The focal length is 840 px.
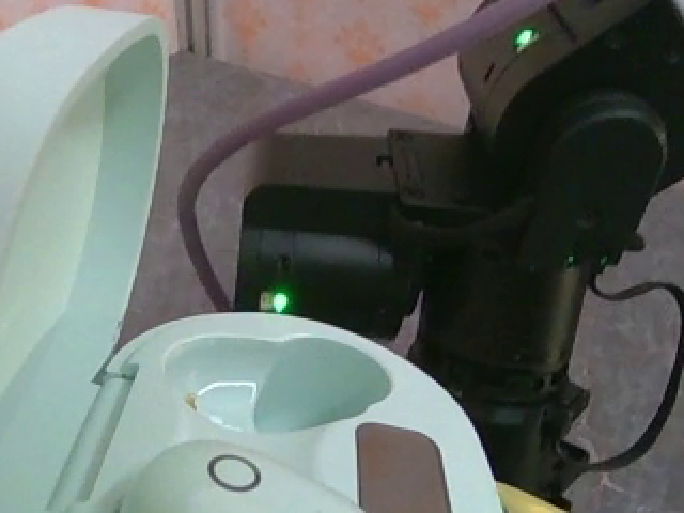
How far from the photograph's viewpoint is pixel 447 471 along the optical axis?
81 millimetres

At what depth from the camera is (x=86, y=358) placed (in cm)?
9.2

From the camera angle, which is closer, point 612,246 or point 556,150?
point 556,150

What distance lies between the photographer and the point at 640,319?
58.3 cm

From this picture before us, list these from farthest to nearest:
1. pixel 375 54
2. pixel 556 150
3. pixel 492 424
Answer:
pixel 375 54
pixel 492 424
pixel 556 150

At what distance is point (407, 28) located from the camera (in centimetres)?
82.6

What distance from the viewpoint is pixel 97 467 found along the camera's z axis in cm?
7.6

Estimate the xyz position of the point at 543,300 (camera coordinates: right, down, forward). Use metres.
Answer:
(0.067, 0.014, 0.288)

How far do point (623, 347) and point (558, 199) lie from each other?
1.132 feet

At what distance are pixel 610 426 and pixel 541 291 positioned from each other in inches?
9.86

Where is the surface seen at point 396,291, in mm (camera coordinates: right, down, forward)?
(17, 11, 280)

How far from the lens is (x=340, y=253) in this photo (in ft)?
0.90

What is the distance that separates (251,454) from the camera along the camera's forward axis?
69mm

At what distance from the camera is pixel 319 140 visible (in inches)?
11.36

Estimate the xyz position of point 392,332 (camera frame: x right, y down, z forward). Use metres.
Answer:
(0.017, 0.026, 0.290)

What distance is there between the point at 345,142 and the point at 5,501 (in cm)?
22.6

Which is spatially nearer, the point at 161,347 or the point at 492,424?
the point at 161,347

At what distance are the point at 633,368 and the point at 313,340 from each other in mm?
487

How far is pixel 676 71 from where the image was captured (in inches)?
9.20

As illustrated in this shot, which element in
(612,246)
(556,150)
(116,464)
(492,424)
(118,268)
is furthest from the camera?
(492,424)

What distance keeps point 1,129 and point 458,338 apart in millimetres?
254

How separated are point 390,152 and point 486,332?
69 mm

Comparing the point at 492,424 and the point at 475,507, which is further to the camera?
the point at 492,424
